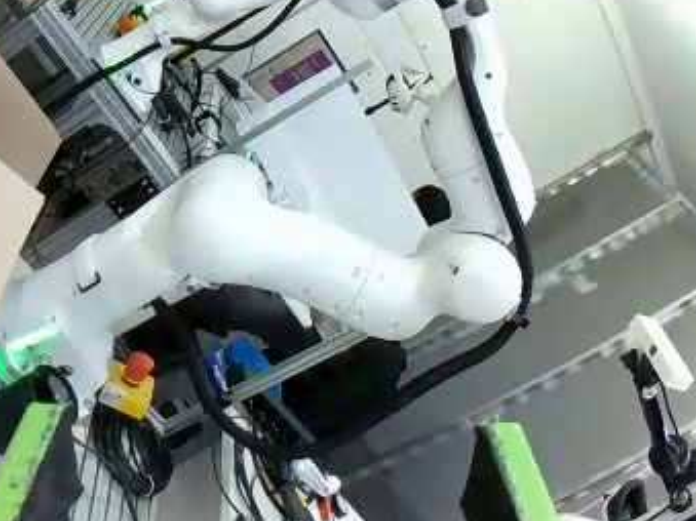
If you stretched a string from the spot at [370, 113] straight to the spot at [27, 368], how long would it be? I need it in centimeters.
Approximately 234 centimeters.
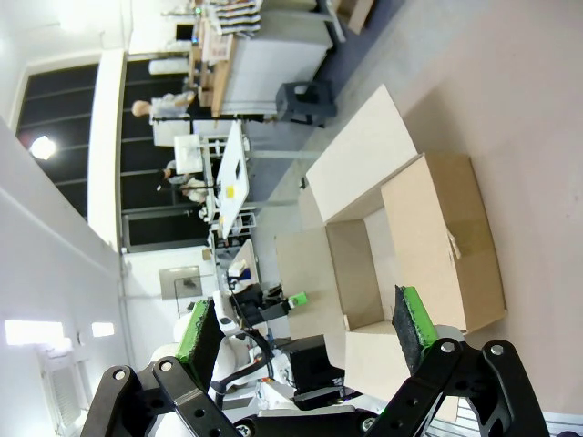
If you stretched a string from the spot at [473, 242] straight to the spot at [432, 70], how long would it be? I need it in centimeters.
Approximately 31 centimeters.
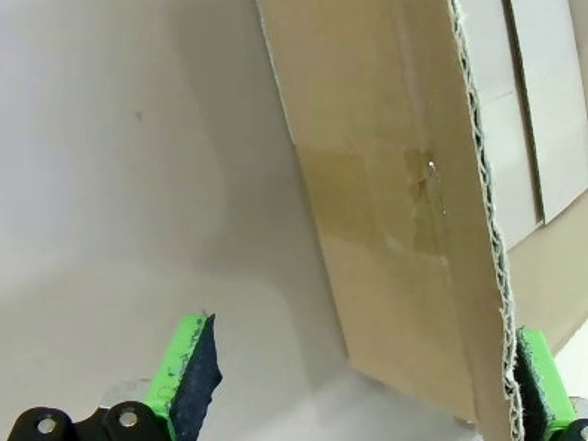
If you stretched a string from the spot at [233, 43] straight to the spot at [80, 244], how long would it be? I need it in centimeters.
Approximately 13 centimeters.
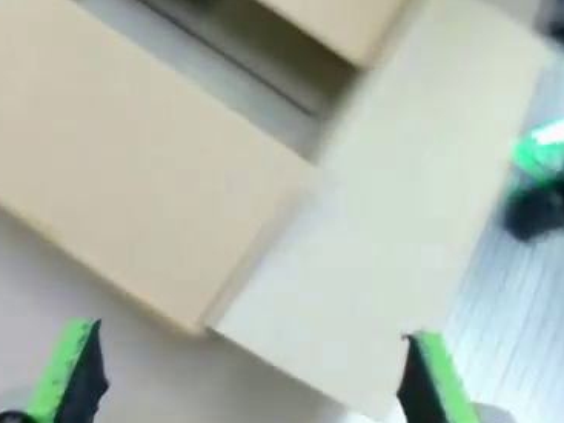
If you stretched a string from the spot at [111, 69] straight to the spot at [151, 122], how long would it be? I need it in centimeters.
Approximately 4 centimeters.
